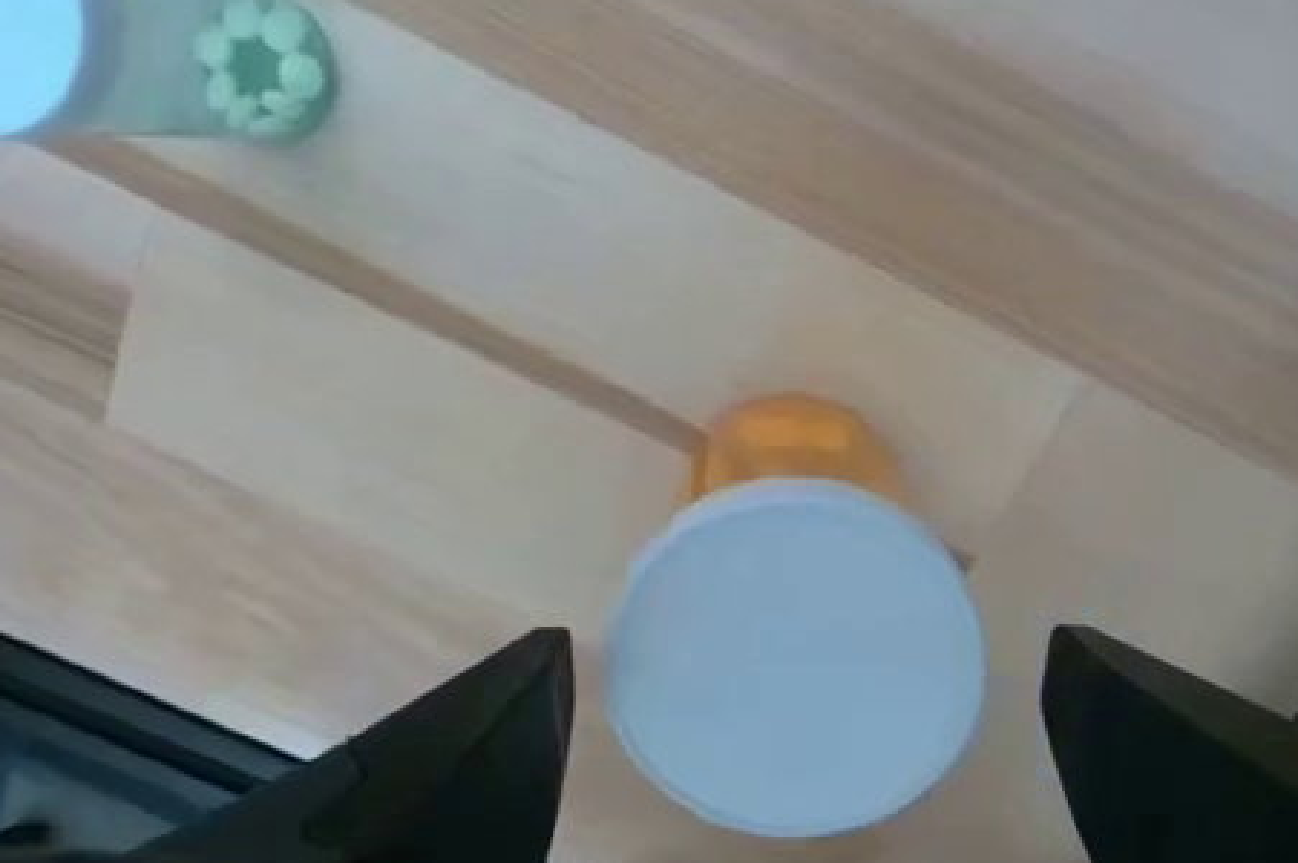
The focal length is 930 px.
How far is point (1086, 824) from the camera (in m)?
0.095
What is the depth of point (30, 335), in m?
0.166
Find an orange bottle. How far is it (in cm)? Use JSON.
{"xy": [798, 654], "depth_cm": 10.6}
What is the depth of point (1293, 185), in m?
0.146
